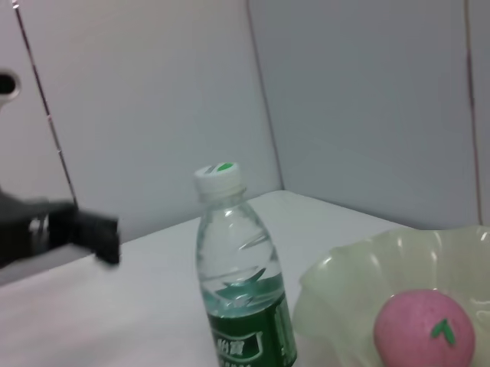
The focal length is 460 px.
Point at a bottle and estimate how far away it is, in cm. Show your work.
Location: (239, 267)
Edge pixels: (199, 276), (277, 260)
Span in the image = √((277 - 199)² + (276 - 260)²) = 80 px
Physical span ≈ 5.6 cm
Depth = focal length × physical span / span in the image = 460 × 5.6 / 80 = 32.2 cm
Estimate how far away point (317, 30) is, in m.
0.654
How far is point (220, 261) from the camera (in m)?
0.312
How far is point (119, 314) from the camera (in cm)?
52.9
